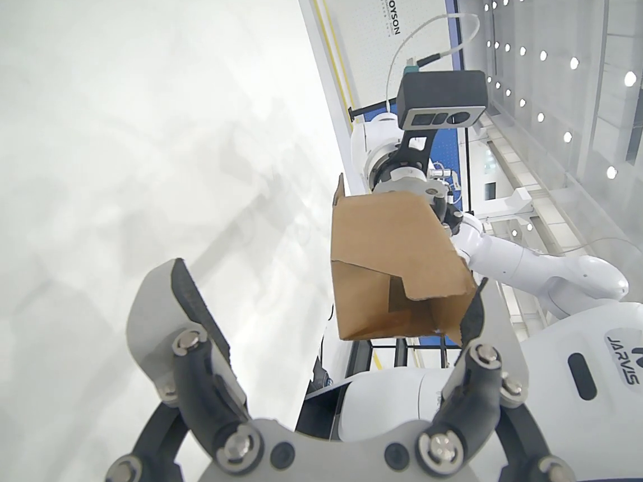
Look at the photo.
width across the carton at (392, 258): 8.4cm
depth to the carton at (392, 258): 16.7cm
